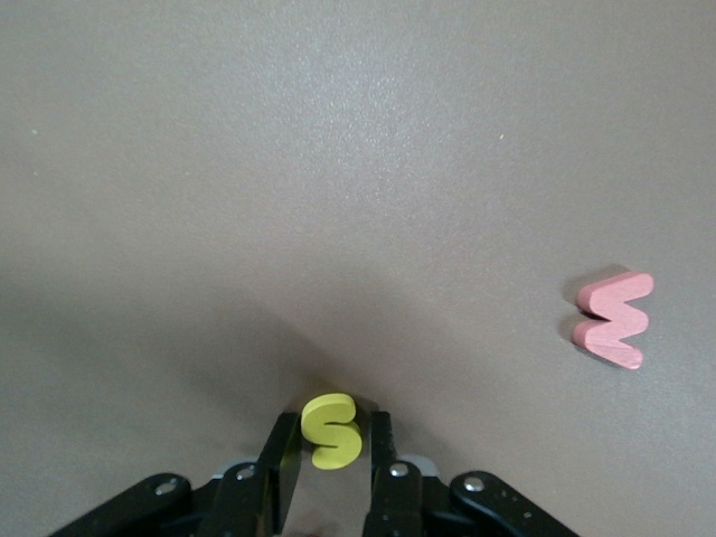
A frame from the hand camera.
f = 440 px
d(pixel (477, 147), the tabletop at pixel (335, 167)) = 5 cm
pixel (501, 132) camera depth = 15 cm
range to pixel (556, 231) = 16 cm
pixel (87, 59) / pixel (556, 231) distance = 17 cm
